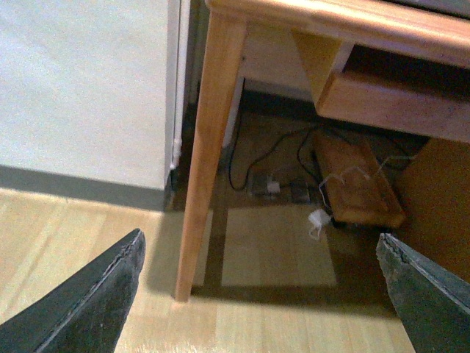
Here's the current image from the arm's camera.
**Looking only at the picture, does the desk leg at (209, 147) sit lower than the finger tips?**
No.

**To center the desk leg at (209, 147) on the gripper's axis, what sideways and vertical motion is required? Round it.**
Left: 4 centimetres, down: 9 centimetres.

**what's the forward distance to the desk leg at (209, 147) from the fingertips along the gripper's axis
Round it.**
Roughly 30 centimetres.

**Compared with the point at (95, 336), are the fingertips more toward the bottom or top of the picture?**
Top.

